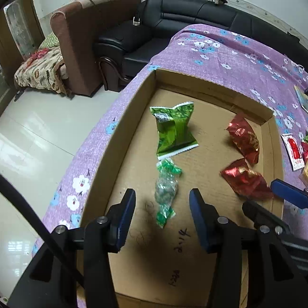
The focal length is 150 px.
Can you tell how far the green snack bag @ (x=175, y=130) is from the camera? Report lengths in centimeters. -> Approx. 14.6 centimeters.
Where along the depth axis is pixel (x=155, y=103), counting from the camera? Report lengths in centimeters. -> Approx. 20.2 centimeters.
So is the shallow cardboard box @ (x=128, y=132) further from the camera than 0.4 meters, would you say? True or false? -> False.
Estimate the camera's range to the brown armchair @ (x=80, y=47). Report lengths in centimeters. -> Approx. 76.5 centimeters.
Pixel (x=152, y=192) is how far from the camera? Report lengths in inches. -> Approx. 6.1 inches.
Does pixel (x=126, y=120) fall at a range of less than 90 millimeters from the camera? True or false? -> False.
